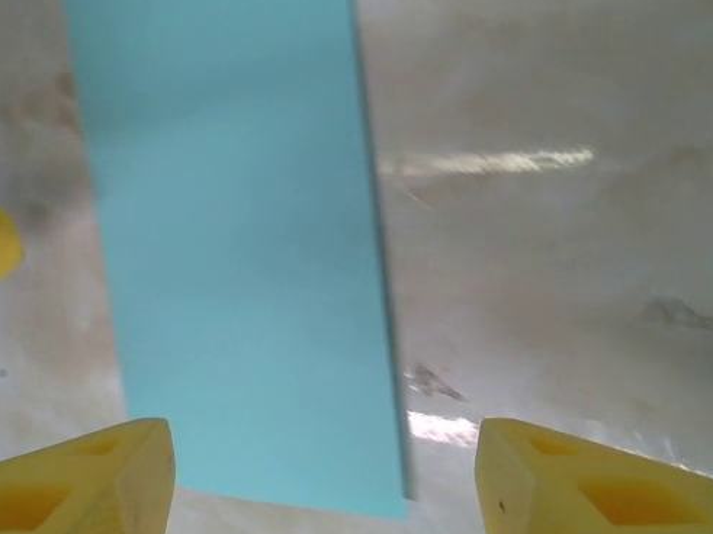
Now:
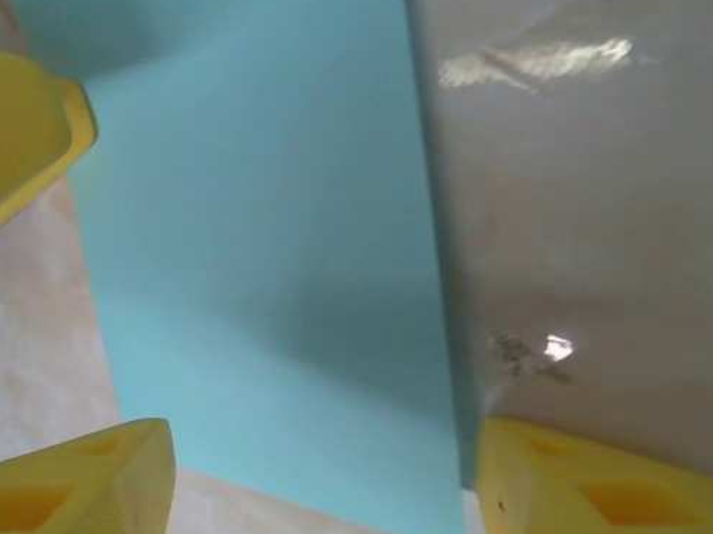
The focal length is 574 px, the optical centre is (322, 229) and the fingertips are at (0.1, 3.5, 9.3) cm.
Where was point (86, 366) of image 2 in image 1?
[98, 404]
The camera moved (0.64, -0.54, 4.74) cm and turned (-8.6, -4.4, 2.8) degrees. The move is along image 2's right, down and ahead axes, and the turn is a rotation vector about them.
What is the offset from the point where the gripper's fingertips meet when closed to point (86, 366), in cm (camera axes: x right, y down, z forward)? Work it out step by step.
Same point in image 1: (98, 404)
Lens distortion: small
Without the rotation = (98, 404) rotated by (8.6, 4.4, -2.8) degrees = (160, 319)
Parallax in x = 160 − 86 = 74 px
Pixels from centre = 160 − 322 = -162 px
Depth = (focal length × move right − pixels from centre × move ahead) / parallax = (574 × 0.64 − (-162) × 4.74) / 74 = (367.36 − (-767.88)) / 74 = 1135.24 / 74 = 15.3 cm
Right of the camera = (x − centre x) × depth / focal length = (86 − 322) × 15.3 / 574 = -6.3 cm
Down from the camera = (y − centre y) × depth / focal length = (366 − 229) × 15.3 / 574 = 3.7 cm
Offset = (right, down, depth) − fingertips = (-6.3, 3.7, 15.3) − (0.1, 3.5, 9.3) = (-6.4, 0.2, 6.0) cm
If I closed now, would that point be between the fingertips? no
